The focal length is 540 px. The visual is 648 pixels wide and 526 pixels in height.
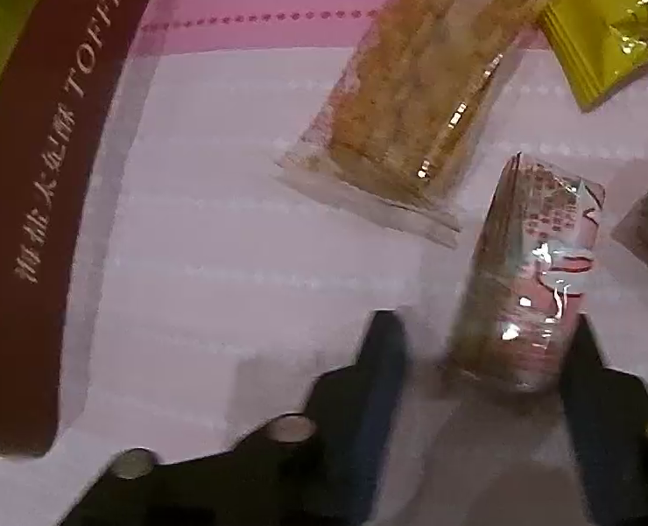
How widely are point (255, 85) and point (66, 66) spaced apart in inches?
2.60

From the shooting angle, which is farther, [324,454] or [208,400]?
[208,400]

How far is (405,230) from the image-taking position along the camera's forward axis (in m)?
0.139

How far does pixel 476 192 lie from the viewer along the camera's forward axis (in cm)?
13.7

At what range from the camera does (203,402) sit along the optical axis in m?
0.142

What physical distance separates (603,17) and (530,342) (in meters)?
0.093

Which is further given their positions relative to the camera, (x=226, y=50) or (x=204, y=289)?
(x=226, y=50)

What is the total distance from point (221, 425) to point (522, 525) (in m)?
0.079

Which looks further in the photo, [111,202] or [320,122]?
[111,202]

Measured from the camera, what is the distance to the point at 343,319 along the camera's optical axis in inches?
5.41

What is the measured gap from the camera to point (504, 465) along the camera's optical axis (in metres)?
0.117

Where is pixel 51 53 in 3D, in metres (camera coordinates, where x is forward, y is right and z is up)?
(0.147, -0.091, 0.060)

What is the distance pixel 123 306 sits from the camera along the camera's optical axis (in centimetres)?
15.7

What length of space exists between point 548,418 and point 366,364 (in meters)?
0.049

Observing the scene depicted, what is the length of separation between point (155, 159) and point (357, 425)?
0.385ft

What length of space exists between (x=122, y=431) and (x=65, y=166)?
8.2cm

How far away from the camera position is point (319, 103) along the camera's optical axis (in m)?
0.158

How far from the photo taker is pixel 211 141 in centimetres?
16.5

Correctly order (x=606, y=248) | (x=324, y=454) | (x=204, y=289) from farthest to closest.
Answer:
(x=204, y=289) → (x=606, y=248) → (x=324, y=454)

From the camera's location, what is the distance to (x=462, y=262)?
13.3cm

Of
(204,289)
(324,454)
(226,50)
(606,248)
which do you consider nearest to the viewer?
(324,454)

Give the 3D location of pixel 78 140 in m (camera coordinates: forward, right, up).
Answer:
(0.166, -0.085, 0.037)

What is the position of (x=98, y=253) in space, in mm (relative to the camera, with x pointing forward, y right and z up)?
(165, -74, 1)
